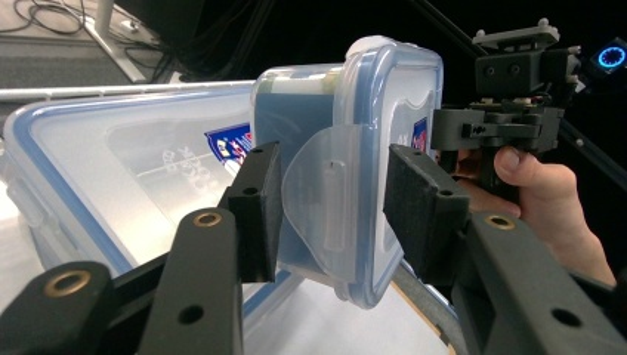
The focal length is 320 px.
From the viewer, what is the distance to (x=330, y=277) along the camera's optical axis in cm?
15.3

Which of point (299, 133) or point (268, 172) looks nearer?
point (268, 172)

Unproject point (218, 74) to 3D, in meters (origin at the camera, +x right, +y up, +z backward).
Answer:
(-0.499, 0.539, -1.674)

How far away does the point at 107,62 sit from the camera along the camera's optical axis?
5.073 ft

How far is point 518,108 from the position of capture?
23.3 centimetres

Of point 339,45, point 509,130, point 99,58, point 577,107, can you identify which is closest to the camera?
point 509,130

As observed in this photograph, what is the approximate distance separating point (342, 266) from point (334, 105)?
0.230 ft

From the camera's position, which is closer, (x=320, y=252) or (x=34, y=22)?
(x=320, y=252)

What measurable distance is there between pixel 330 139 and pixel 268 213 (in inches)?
1.96

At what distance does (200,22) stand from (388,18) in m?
0.996

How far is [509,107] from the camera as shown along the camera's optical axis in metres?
0.238

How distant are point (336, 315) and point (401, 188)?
0.435 meters

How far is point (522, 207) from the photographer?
0.243m

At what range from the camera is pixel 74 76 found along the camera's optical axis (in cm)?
137.4

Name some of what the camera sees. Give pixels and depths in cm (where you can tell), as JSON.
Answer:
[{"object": "larger box", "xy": [111, 170]}, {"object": "small box", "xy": [370, 148], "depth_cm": 11.6}]

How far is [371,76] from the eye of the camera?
0.115 m

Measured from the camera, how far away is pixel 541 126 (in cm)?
20.6

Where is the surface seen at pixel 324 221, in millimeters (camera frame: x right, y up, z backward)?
(5, -19, -141)
